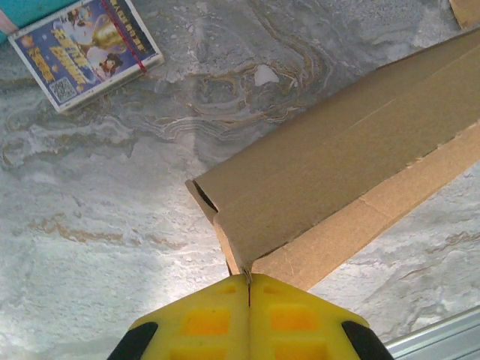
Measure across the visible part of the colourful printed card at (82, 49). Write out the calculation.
Actual span ≈ 8.7 cm
Edges: (33, 75), (141, 19)
Span in pixels = √((141 - 33)² + (75 - 19)²) = 122 px
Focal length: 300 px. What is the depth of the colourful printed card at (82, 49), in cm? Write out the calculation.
Depth = focal length · actual span / span in pixels = 300 · 8.7 / 122 = 21.4 cm
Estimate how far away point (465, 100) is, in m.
0.118
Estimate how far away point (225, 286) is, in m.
0.081
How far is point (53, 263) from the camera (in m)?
0.241
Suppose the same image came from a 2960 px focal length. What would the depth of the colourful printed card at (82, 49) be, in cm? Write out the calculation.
Depth = focal length · actual span / span in pixels = 2960 · 8.7 / 122 = 211.1 cm
